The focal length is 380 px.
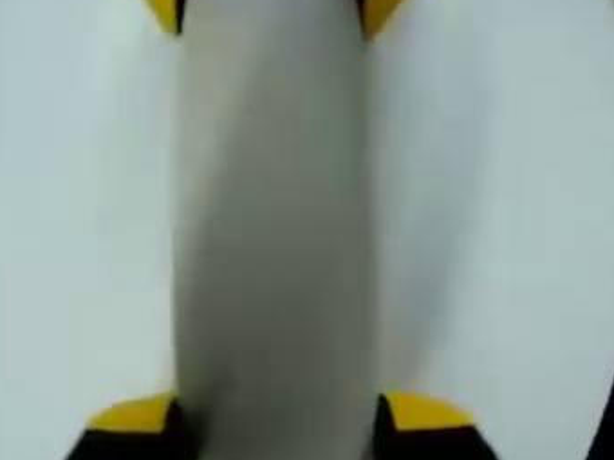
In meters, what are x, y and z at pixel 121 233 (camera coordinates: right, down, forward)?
(-0.064, 0.001, 0.120)

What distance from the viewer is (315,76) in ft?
0.326

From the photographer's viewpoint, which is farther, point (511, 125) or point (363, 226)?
point (511, 125)

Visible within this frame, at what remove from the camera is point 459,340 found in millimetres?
125

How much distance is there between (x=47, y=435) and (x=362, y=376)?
129 millimetres

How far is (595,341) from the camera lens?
12.9 centimetres

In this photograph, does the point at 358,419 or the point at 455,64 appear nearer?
the point at 358,419

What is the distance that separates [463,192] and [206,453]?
0.396ft

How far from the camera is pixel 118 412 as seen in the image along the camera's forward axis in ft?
0.274

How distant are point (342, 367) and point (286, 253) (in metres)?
0.033

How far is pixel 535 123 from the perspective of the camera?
13.5cm

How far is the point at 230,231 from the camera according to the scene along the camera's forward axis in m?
0.095

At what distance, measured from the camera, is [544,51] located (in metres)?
0.139

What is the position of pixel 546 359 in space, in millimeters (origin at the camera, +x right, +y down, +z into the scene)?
(100, 53, 127)

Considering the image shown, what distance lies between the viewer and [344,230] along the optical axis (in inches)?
3.86

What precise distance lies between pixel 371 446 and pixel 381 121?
107mm

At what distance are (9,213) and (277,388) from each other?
0.407 ft

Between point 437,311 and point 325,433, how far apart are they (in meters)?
0.059

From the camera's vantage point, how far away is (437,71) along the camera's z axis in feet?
0.437

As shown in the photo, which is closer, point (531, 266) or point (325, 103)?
point (325, 103)

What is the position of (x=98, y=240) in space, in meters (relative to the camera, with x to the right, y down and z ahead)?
(-0.074, 0.004, 0.120)
